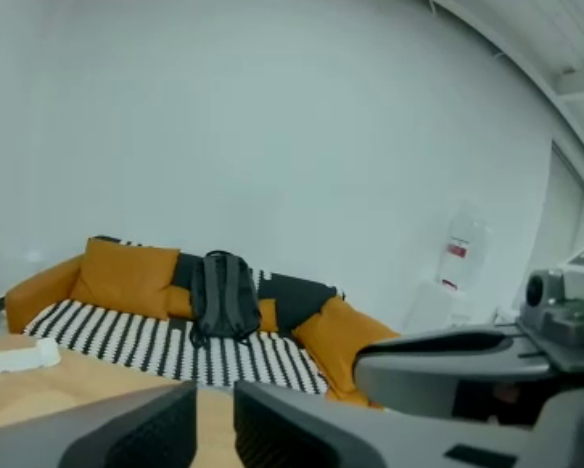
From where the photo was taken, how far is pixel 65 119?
0.990 metres

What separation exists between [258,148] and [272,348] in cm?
104.4

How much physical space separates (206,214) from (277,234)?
0.416 metres

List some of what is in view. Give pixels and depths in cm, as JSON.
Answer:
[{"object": "backpack", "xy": [224, 296], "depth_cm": 112.8}]

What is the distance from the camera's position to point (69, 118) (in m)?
0.998

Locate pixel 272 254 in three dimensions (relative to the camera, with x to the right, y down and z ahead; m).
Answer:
(-0.108, 0.120, 1.412)

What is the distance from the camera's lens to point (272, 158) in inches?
52.73

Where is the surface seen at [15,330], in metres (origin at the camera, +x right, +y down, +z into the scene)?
(-1.063, 0.373, 0.502)

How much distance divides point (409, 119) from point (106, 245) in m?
1.942

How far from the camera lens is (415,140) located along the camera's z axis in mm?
1536

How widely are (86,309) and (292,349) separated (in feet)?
3.385

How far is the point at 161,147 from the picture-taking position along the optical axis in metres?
1.178

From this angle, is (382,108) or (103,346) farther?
(382,108)

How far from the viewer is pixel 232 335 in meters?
1.047

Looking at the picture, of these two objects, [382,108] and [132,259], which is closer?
[132,259]

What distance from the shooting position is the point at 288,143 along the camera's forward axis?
1350mm

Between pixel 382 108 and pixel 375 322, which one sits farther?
pixel 382 108

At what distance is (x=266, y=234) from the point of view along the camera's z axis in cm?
138.5
